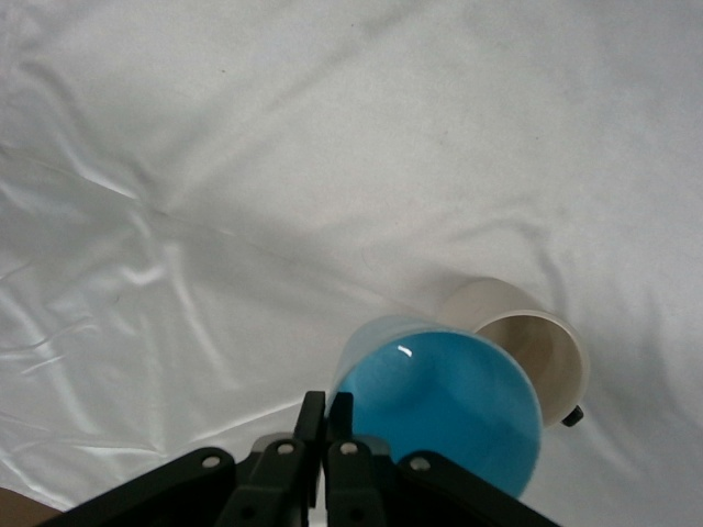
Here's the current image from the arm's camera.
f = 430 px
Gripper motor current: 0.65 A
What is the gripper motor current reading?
The gripper motor current is 0.65 A.
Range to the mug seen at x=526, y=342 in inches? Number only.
13.9
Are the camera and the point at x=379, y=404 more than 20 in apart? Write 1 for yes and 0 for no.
0
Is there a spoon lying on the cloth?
No, there isn't.
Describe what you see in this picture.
A black gripper is at a cup with a blue inside, which sits beside a cream-coloured cup on a wrinkled, pale cloth.
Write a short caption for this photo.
A robot gripper at two cups on a wrinkled pale cloth.
